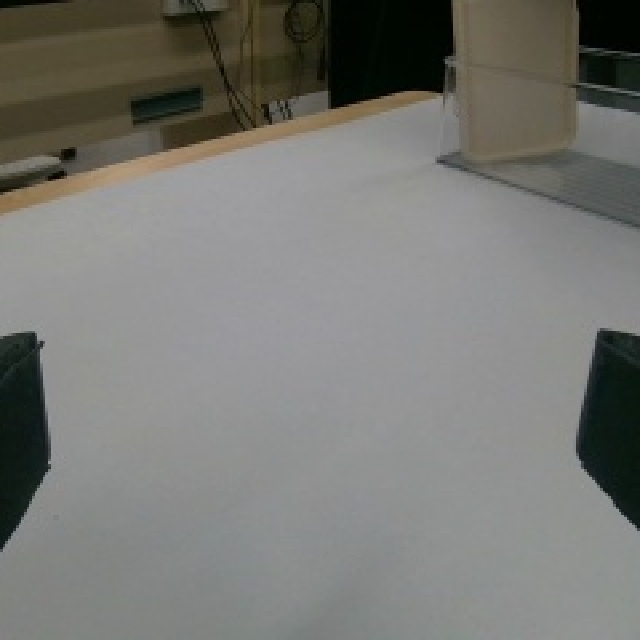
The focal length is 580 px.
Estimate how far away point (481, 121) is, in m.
0.408
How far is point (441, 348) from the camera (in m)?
0.250
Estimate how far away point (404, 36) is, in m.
1.327
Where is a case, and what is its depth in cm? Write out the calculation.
Pixel: (513, 81)
Edges: (457, 82), (574, 82)
Size in the image = 574 - 457 = 117 px
Actual size ≈ 7.4 cm
Distance = focal length · actual size / size in the image = 580 · 7.4 / 117 = 36.7 cm
